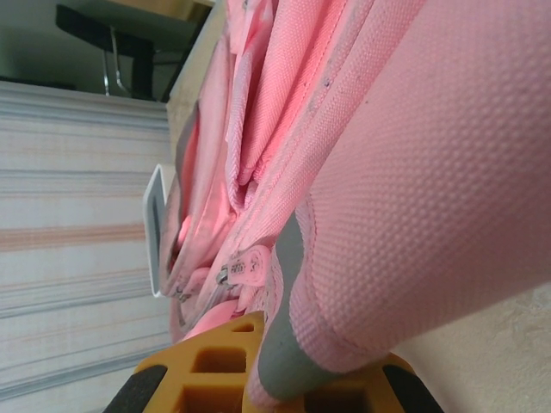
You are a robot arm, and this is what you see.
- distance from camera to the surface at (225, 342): 73 mm
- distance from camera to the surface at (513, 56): 39 mm
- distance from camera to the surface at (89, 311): 538 mm
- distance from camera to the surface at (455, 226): 45 mm
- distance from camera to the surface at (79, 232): 558 mm
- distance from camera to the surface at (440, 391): 208 mm
